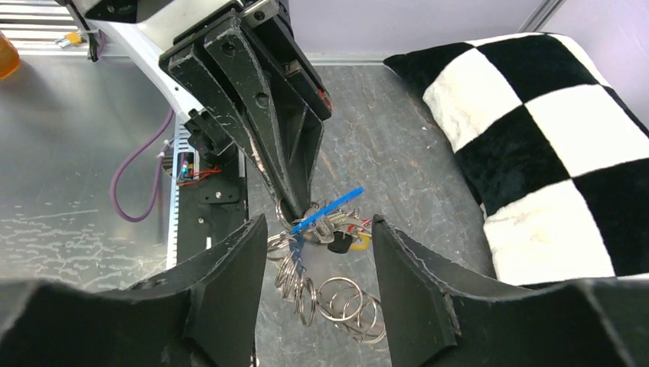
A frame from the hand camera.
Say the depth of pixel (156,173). About 58.7 centimetres from the camera.
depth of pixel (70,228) Close to 52.8 centimetres.
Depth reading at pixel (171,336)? 5.7 centimetres or so.
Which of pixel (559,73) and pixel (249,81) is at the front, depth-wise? The closer one is pixel (249,81).
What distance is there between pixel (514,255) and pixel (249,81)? About 51.6 centimetres apart.
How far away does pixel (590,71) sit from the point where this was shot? That's 58.8 centimetres.
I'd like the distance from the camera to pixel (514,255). 52.7 centimetres or so.
